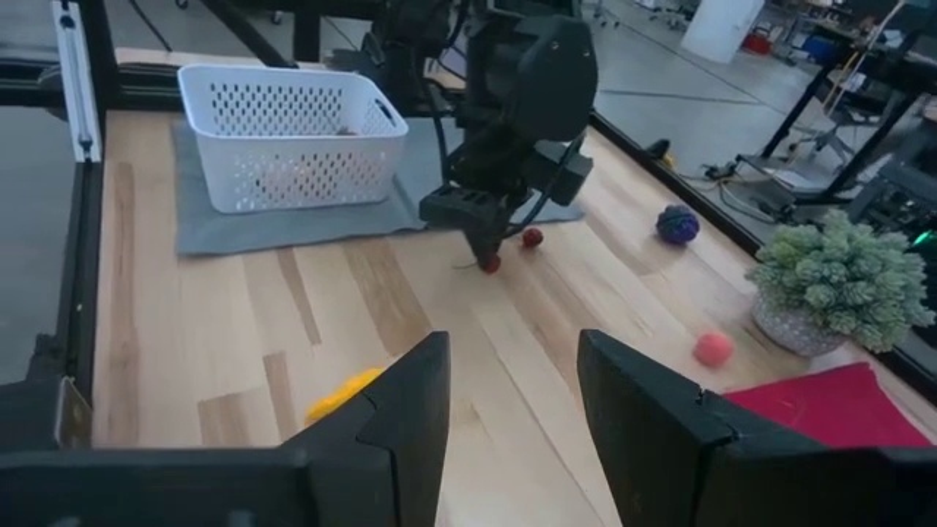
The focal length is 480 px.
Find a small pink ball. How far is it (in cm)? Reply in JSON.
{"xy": [713, 349], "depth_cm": 44.8}
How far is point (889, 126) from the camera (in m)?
3.004
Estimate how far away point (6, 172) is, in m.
1.509
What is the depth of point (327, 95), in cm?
54.0
